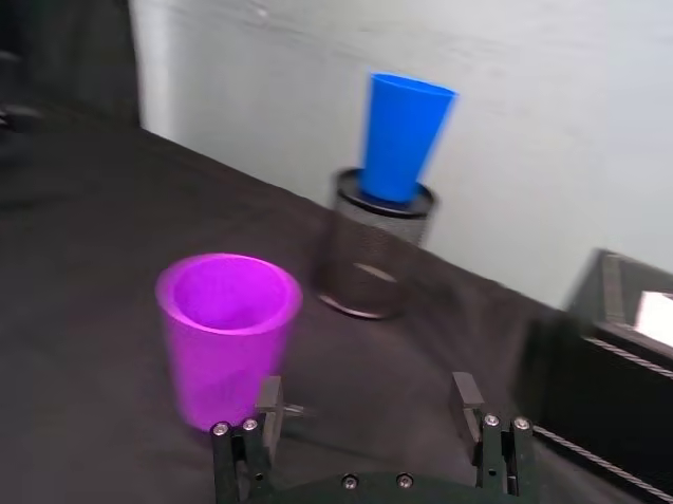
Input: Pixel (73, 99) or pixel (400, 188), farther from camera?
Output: Pixel (73, 99) is the more distant one.
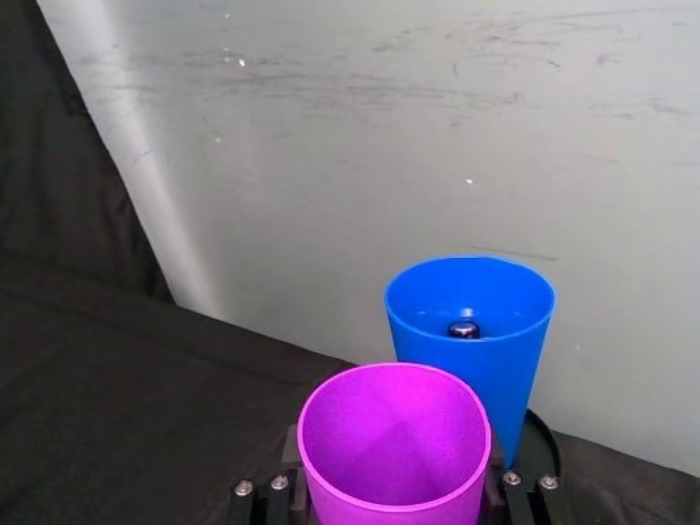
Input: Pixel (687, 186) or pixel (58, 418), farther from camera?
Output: Pixel (687, 186) is the more distant one.
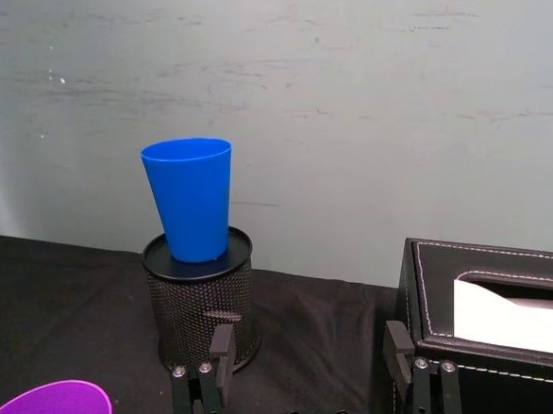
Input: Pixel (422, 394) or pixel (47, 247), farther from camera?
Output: Pixel (47, 247) is the more distant one.
